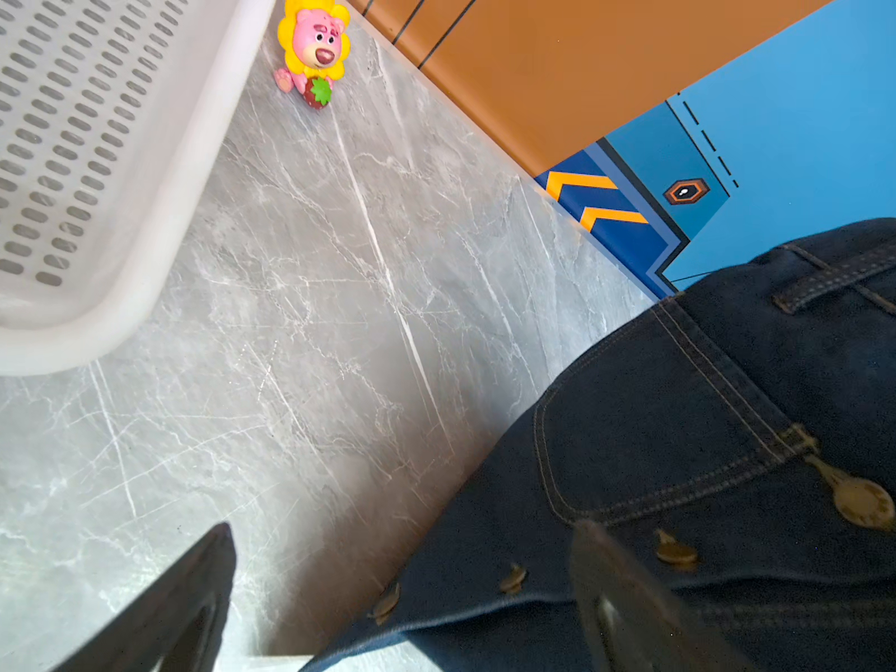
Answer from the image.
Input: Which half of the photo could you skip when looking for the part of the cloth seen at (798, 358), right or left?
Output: left
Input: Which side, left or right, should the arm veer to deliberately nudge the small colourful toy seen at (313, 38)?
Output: left
